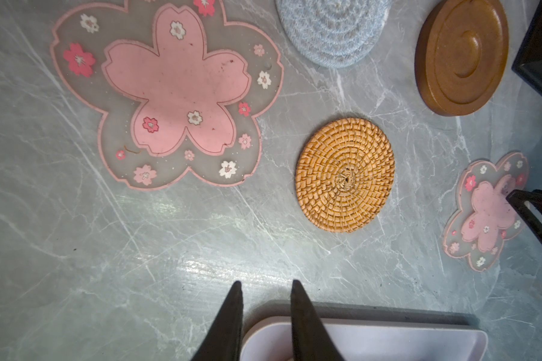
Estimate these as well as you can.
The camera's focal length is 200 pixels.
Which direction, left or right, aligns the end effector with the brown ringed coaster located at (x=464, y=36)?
Right
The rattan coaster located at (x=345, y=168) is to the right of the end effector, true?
Yep
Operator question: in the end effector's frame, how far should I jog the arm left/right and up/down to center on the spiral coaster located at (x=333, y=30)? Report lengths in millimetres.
54 millimetres right; 114 millimetres up
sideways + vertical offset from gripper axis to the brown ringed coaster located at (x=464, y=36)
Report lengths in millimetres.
194 millimetres right; 114 millimetres up
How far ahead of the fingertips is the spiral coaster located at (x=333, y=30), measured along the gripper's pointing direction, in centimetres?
~13.8 centimetres
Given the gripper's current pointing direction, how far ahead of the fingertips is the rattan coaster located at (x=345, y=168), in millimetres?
~115 millimetres
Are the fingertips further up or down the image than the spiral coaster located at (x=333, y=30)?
Down
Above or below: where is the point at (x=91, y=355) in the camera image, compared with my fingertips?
Below
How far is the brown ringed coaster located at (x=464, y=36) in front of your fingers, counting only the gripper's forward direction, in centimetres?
~17.4 centimetres
